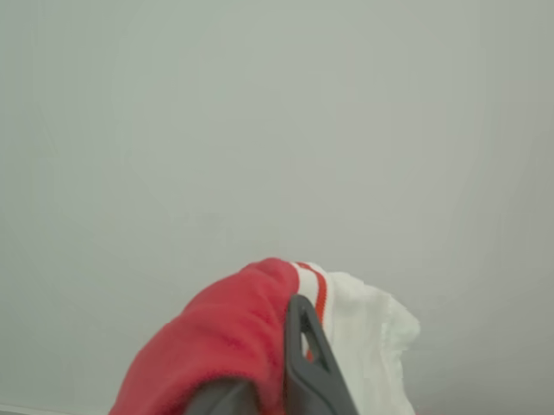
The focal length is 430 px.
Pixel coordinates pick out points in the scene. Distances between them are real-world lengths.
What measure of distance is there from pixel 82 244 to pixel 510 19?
0.664m

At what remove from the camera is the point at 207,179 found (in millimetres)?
623

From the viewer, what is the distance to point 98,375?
717mm

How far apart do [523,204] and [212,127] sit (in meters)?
0.433

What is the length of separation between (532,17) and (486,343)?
0.436 metres

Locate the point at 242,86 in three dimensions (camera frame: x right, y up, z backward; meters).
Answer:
(-0.046, 0.158, -0.591)

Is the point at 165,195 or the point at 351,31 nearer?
the point at 351,31

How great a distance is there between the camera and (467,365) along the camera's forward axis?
24.48 inches

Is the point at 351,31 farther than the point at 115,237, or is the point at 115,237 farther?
the point at 115,237

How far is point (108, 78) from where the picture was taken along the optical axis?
2.014ft

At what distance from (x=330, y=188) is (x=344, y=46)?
17.7cm

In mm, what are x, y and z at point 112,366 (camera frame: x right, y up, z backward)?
(-292, -278, -708)

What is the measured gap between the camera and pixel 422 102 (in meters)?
0.561

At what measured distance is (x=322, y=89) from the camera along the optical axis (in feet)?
1.894

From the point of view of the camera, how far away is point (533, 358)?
0.604 meters

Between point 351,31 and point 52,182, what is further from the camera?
point 52,182

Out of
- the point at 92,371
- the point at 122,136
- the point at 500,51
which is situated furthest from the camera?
the point at 92,371

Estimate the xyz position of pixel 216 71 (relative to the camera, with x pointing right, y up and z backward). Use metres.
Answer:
(-0.080, 0.178, -0.593)

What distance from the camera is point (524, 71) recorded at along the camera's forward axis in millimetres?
536

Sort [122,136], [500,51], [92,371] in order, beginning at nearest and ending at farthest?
[500,51]
[122,136]
[92,371]

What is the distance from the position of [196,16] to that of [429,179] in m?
0.369

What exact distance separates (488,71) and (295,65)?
23.9 cm

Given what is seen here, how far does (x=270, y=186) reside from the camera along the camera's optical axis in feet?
2.004
